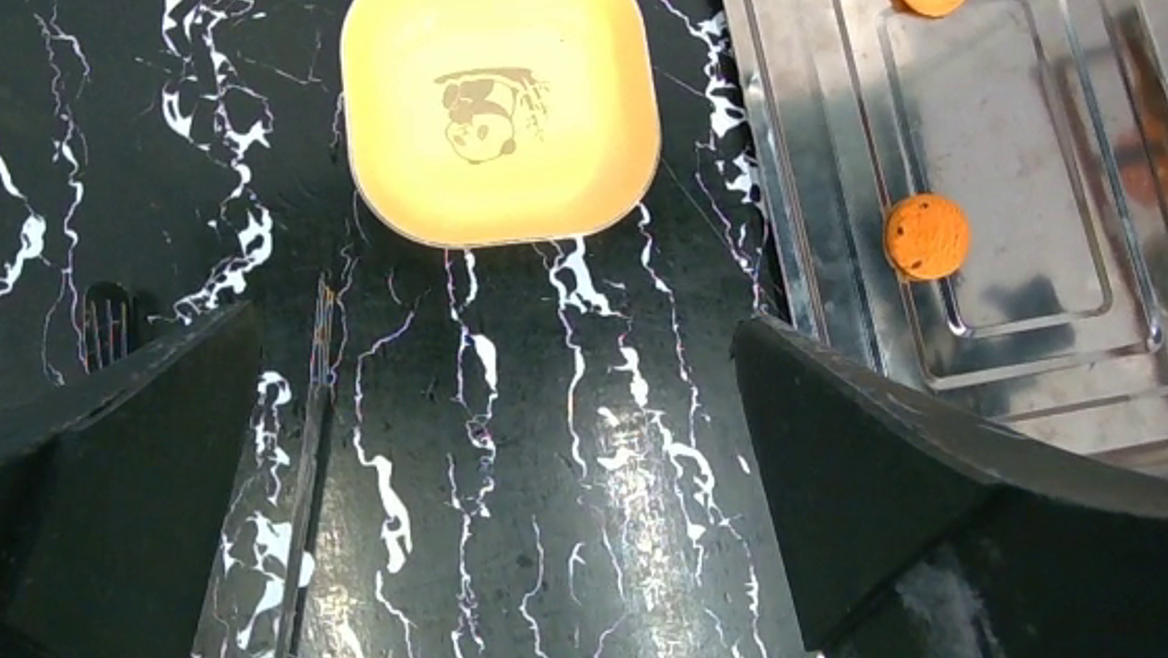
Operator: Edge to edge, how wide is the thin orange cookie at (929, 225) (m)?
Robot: Approx. 0.044m.
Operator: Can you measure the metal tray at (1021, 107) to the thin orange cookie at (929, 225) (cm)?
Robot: Approx. 9.1cm.
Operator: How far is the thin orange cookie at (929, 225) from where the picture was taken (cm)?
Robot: Approx. 40.8cm.
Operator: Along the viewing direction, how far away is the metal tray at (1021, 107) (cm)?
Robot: Approx. 43.0cm.
